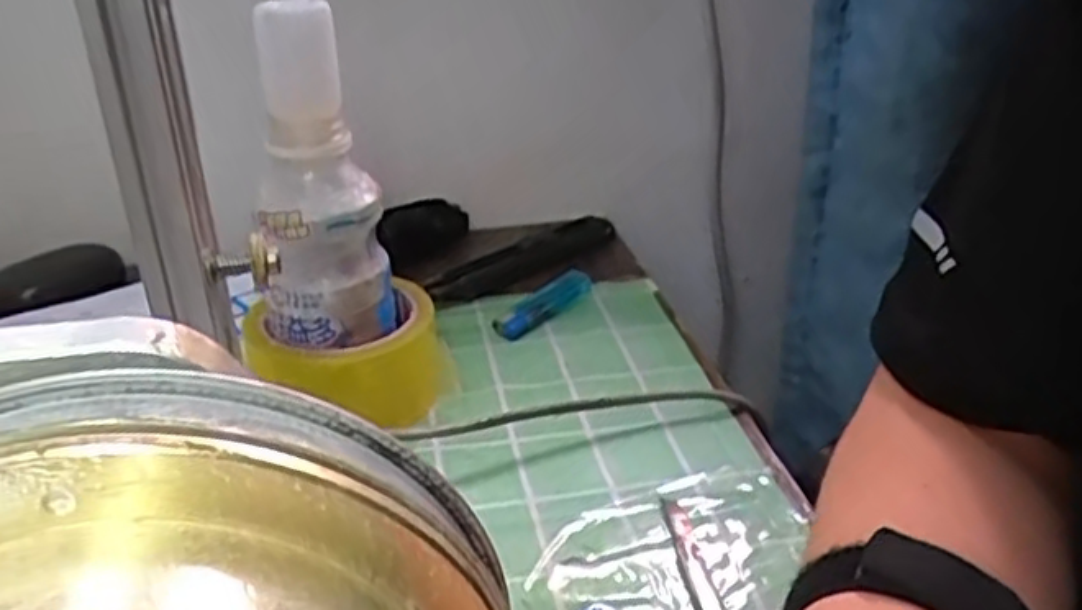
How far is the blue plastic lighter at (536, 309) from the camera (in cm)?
59.5
